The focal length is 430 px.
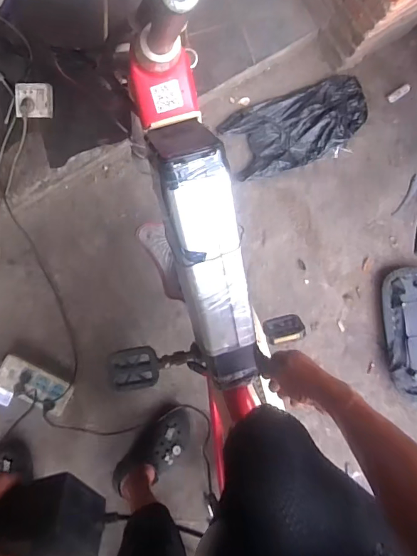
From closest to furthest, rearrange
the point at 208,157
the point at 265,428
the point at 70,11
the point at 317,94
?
the point at 208,157, the point at 265,428, the point at 70,11, the point at 317,94

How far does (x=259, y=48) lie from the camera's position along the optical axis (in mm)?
1065

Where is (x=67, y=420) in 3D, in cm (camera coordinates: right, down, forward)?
(-35.4, 34.4, 110.7)

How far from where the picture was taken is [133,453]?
1100 millimetres

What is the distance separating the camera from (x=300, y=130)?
1.13 meters

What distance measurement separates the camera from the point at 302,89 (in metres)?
1.13

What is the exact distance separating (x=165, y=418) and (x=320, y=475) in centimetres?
67.7

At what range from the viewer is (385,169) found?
1.17 metres

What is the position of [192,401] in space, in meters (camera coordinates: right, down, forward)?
(-0.047, 0.314, 1.193)

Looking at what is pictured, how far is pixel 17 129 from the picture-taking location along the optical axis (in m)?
1.01

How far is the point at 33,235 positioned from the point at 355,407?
2.893 ft

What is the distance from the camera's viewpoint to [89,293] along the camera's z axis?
114.8 cm

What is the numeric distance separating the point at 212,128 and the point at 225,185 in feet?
2.29

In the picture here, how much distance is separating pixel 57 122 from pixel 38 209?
0.23 meters

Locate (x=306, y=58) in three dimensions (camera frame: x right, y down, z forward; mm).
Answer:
(273, -607, 1122)

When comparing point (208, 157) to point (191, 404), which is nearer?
point (208, 157)

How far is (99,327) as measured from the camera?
114.6 centimetres

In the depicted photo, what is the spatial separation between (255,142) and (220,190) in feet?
2.34

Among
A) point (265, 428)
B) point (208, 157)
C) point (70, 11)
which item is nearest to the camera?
point (208, 157)

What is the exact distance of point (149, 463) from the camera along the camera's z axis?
1084 millimetres

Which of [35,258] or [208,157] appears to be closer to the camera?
[208,157]

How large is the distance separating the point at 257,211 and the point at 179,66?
28.81 inches

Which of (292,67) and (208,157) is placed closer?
(208,157)
